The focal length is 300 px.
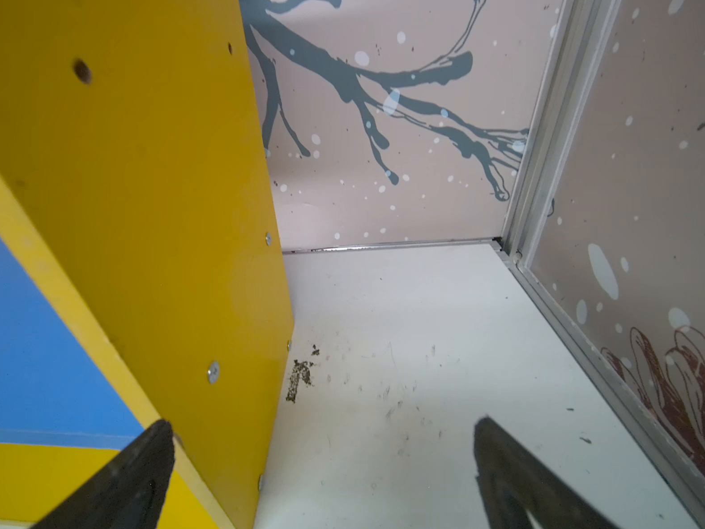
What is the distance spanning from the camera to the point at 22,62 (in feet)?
0.208

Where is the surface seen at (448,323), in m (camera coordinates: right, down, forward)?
(0.112, 0.065, 0.372)

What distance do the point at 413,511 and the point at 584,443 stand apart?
155 millimetres

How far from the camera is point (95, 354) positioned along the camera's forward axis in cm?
9.2

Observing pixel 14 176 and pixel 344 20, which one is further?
pixel 344 20

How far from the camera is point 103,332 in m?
0.086

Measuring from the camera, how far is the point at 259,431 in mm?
235

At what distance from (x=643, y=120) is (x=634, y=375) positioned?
9.53 inches

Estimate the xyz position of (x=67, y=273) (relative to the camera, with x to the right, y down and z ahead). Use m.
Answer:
(-0.078, 0.002, 0.075)

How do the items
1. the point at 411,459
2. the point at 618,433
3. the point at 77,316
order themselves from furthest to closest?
1. the point at 618,433
2. the point at 411,459
3. the point at 77,316

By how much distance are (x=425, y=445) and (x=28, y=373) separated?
0.919ft

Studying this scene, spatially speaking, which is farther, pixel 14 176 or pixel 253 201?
pixel 253 201

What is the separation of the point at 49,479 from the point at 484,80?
608mm

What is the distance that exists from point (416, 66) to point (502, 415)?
391 millimetres

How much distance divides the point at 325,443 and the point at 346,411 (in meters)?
0.033

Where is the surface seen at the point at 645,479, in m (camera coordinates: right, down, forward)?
(0.218, 0.151, 0.251)

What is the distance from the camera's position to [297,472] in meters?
0.246

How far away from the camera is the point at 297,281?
436mm

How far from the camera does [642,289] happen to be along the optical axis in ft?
1.097

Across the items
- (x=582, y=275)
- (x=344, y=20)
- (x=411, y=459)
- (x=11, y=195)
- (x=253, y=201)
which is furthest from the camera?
(x=582, y=275)

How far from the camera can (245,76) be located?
0.697ft

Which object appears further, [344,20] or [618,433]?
[344,20]

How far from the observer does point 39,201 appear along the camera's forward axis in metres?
0.067
